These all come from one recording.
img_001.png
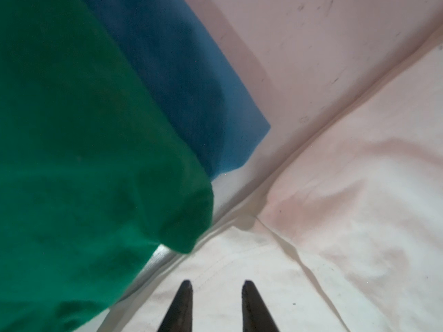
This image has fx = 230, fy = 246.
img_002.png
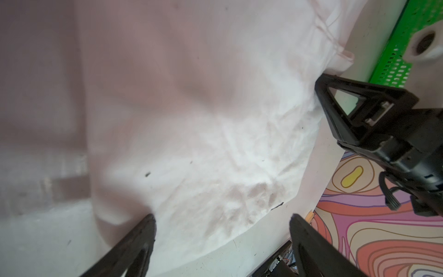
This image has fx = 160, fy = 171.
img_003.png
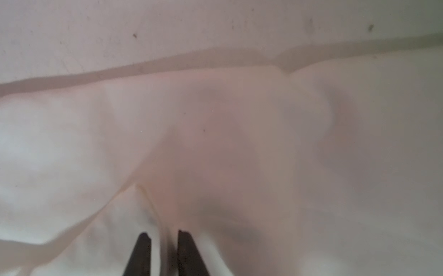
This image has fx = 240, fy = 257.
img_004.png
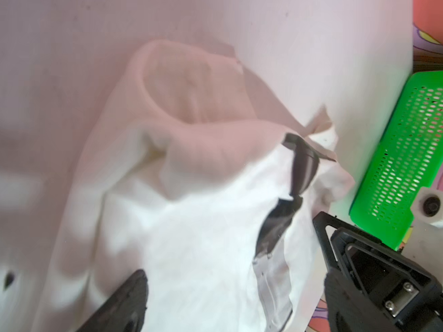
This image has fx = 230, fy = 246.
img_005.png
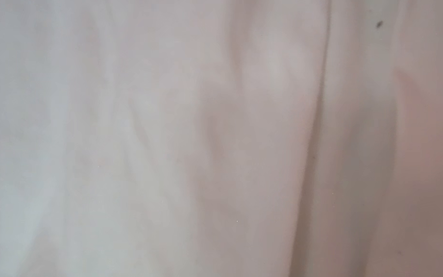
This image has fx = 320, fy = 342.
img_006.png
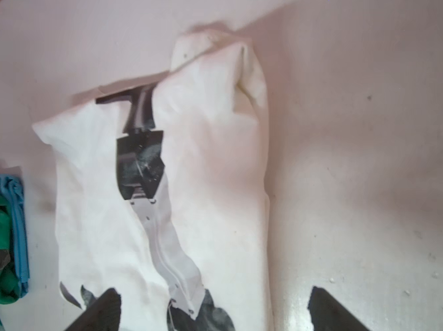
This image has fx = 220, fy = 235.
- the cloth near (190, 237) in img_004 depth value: 123 mm
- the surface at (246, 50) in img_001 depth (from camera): 100 mm
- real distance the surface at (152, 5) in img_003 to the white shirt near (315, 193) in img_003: 110 mm
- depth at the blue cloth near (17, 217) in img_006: 360 mm
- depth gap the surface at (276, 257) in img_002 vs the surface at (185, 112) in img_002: 351 mm
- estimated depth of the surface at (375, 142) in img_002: 161 mm
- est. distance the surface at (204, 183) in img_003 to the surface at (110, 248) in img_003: 50 mm
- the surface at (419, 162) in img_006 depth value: 121 mm
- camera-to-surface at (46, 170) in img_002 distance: 73 mm
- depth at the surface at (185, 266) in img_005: 98 mm
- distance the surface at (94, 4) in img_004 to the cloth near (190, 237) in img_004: 100 mm
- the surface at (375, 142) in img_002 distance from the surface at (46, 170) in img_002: 257 mm
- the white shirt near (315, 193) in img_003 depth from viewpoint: 121 mm
